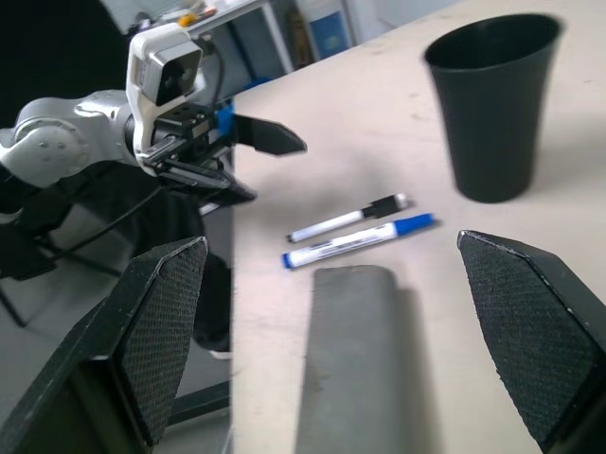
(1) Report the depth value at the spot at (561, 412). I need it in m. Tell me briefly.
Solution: Depth: 0.063 m.
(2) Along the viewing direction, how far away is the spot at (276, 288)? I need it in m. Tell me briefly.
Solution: The depth is 0.311 m.
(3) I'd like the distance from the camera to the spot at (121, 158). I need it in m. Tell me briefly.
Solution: The depth is 0.335 m.
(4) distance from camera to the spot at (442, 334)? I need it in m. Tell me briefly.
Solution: Close to 0.229 m.
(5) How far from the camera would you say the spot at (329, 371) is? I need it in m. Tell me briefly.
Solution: Depth: 0.208 m.
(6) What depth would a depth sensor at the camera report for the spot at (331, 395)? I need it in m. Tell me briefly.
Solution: Close to 0.197 m.
